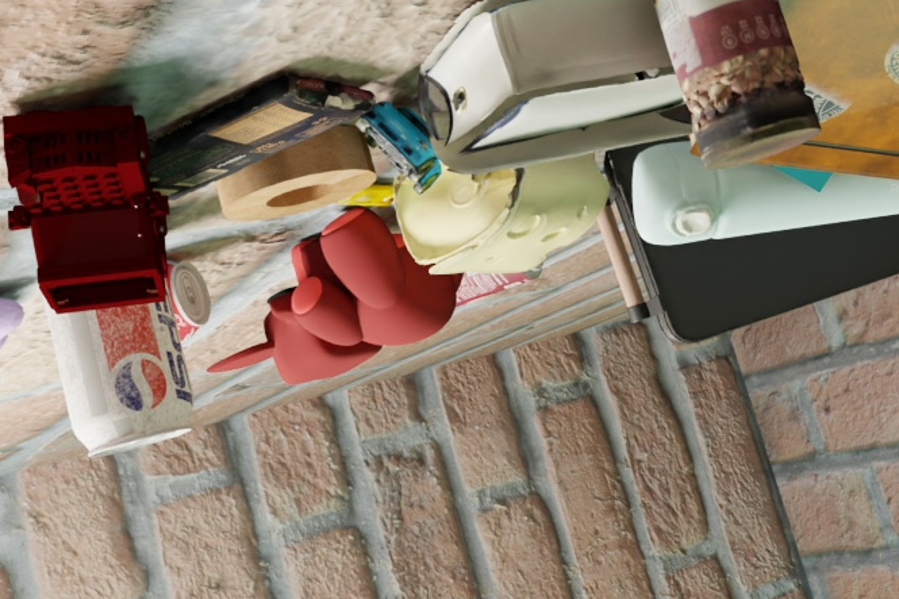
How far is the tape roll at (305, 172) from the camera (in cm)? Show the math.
Endpoints: (221, 214), (369, 148)
Actual size ~ 9.7 cm
Size in pixels = sqrt((369 - 221)**2 + (214 - 148)**2) = 162 px
Focal length ~ 1240 px
Depth = focal length * actual size / size in pixels = 1240 * 9.7 / 162 = 74.2 cm
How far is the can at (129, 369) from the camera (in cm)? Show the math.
Endpoints: (109, 308), (140, 446)
Actual size ~ 9.3 cm
Size in pixels = sqrt((140 - 109)**2 + (446 - 308)**2) = 141 px
Depth = focal length * actual size / size in pixels = 1240 * 9.3 / 141 = 81.8 cm
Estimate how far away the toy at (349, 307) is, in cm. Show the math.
Endpoints: (209, 370), (460, 275)
Actual size ~ 22.0 cm
Size in pixels = sqrt((460 - 209)**2 + (370 - 275)**2) = 268 px
Depth = focal length * actual size / size in pixels = 1240 * 22.0 / 268 = 101.8 cm
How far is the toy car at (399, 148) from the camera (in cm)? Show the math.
Endpoints: (372, 105), (438, 178)
Actual size ~ 5.6 cm
Size in pixels = sqrt((438 - 372)**2 + (178 - 105)**2) = 98 px
Depth = focal length * actual size / size in pixels = 1240 * 5.6 / 98 = 70.9 cm
